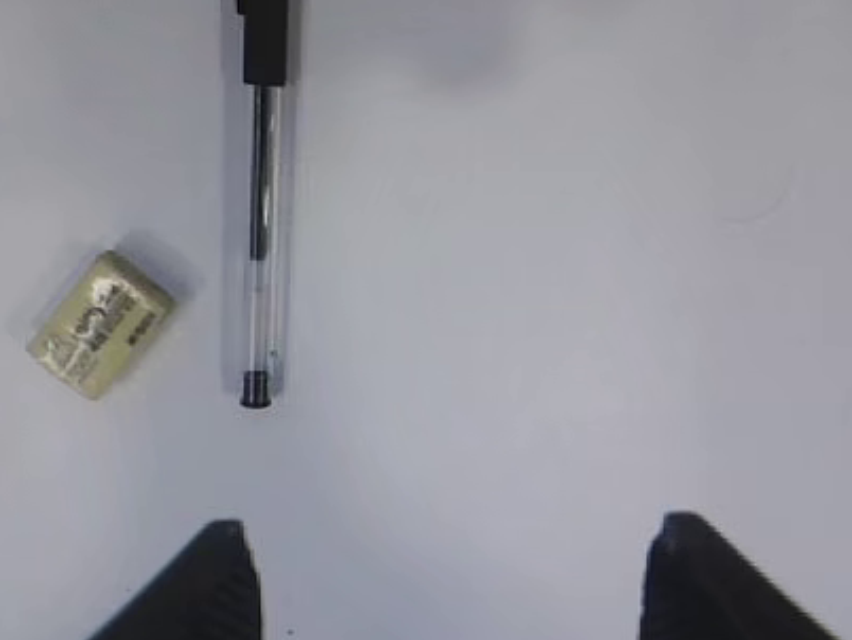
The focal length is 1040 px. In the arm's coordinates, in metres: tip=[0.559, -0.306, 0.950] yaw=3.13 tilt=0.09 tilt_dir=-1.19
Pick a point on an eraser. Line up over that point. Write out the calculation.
Eraser: at (100, 321)
Going straight down, the gripper lands at: (455, 225)
Error right in the image: about -0.089 m
Error up in the image: about -0.022 m
Image right, in the arm's axes = (cos(yaw), sin(yaw)) = (cos(3.13), sin(3.13)) = (-1.000, 0.012)
Image up, in the arm's axes = (-sin(yaw), cos(yaw)) = (-0.012, -1.000)
Move = error right * image right + error up * image up = -0.089 * (-1.000, 0.012) + (-0.022) * (-0.012, -1.000) = (0.089, 0.021) m
Goal = tip + move = (0.559, -0.306) + (0.089, 0.021) = (0.648, -0.285) m
Distance to move = sqrt(0.089^2 + 0.021^2) = 0.091 m
Lined up before moving (within 0.02 m)? 0.091 >= 0.02, so no
